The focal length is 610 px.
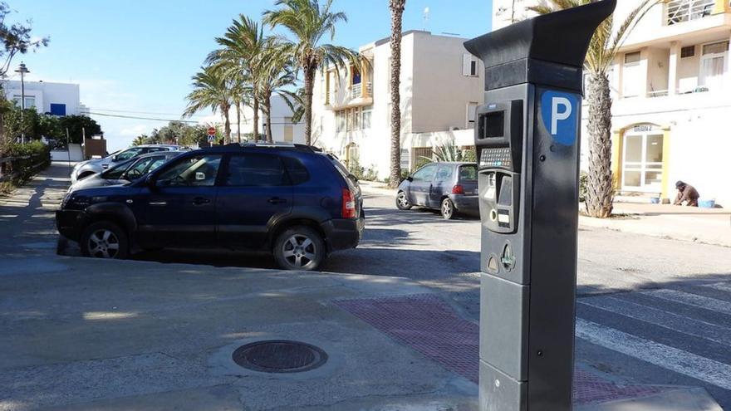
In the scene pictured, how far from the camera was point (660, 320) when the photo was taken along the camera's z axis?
6594 millimetres

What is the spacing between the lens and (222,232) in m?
8.24

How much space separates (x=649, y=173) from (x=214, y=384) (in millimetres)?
22912

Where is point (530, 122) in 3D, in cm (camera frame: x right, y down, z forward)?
(83, -42, 308)

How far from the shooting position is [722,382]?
483 cm

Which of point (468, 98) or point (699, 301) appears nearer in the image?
point (699, 301)

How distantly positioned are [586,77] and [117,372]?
71.7ft

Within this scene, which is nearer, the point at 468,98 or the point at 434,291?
the point at 434,291

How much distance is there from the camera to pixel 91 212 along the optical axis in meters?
8.42

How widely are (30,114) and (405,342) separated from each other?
124 ft

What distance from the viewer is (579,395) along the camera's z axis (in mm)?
4301

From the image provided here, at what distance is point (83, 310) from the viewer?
232 inches

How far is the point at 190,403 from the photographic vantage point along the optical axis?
12.8 feet

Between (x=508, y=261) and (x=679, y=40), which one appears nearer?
(x=508, y=261)

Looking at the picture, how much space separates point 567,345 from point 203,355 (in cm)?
280

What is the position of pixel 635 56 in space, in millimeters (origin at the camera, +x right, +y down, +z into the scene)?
(10952, -6056, 24734)

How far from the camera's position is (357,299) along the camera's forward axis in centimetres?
671

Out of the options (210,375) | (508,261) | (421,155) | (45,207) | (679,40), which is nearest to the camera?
(508,261)

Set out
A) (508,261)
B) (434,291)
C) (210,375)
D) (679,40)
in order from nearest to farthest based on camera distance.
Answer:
(508,261) → (210,375) → (434,291) → (679,40)

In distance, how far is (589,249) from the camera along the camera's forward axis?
11664mm

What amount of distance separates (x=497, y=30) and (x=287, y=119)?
2741 inches

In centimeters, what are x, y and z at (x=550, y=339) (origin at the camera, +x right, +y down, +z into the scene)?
(98, 71, 322)

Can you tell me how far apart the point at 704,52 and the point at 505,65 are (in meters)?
23.5
